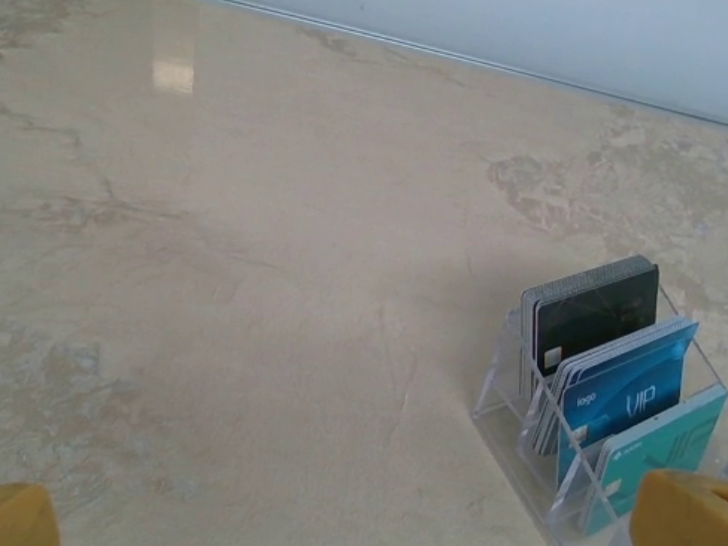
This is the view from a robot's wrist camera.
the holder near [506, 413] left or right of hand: right
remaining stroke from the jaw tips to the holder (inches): 7
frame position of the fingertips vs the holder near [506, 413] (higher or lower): lower
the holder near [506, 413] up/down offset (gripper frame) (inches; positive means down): 5
